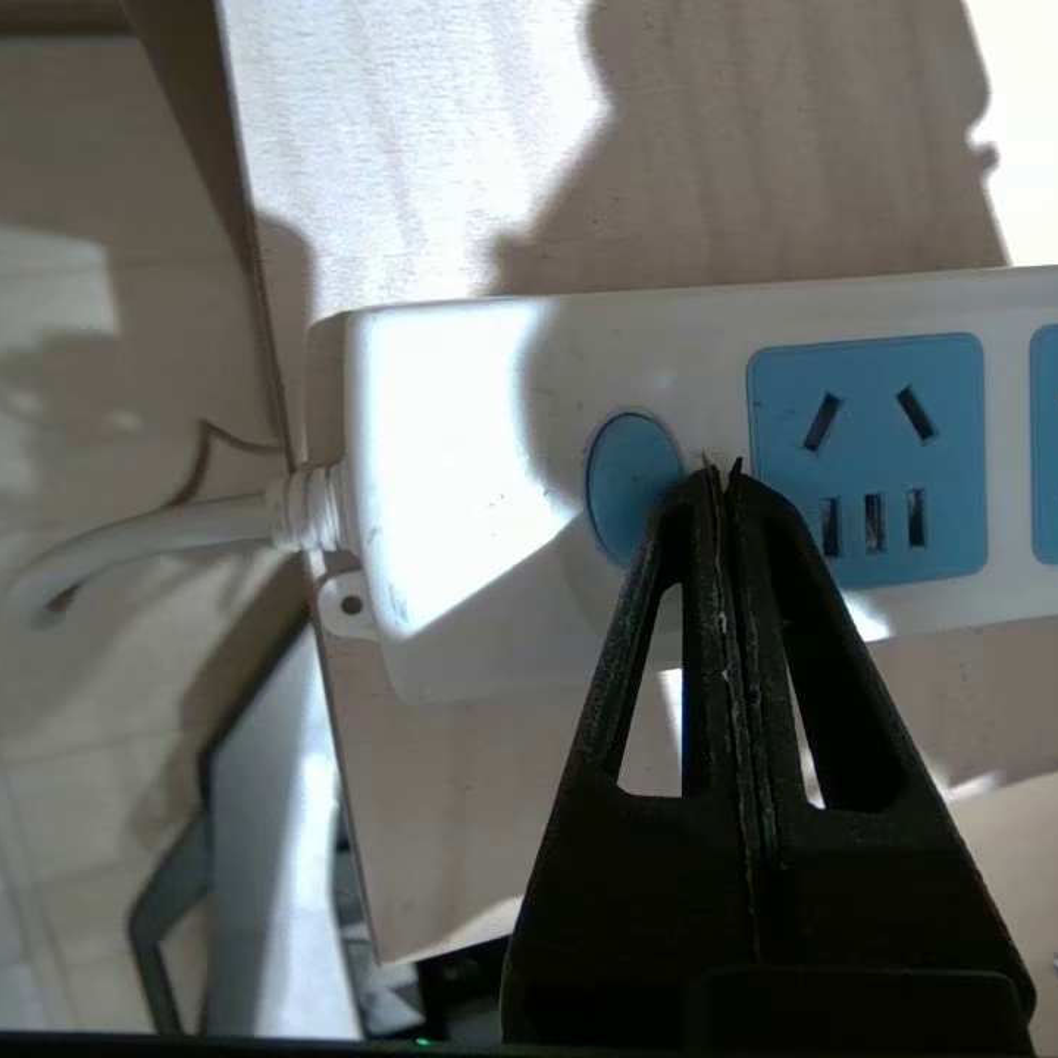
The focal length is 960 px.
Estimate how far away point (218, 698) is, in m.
0.878
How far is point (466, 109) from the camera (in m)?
0.133
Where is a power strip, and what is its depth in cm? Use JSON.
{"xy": [992, 416], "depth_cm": 13.5}
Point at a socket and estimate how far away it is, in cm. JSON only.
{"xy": [861, 406], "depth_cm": 13.1}
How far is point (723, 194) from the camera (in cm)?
14.7
